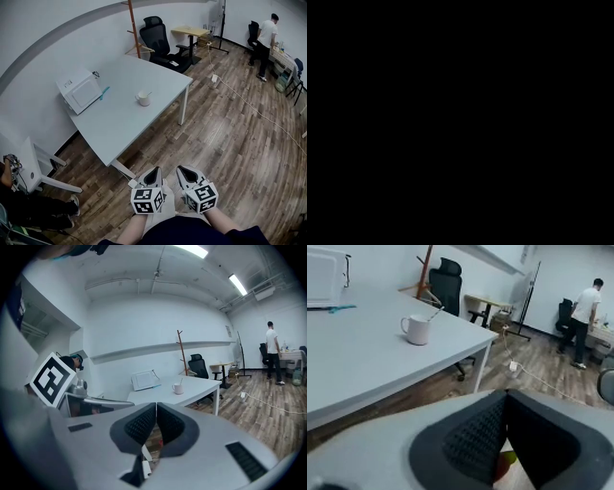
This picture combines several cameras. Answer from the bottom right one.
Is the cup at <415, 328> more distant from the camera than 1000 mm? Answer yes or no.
no
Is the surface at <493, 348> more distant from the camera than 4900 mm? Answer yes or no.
no
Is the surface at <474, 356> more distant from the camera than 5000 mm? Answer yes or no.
no
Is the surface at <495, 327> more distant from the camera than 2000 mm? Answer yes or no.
yes
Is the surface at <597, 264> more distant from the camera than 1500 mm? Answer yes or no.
yes
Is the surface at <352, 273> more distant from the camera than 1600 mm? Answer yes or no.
no
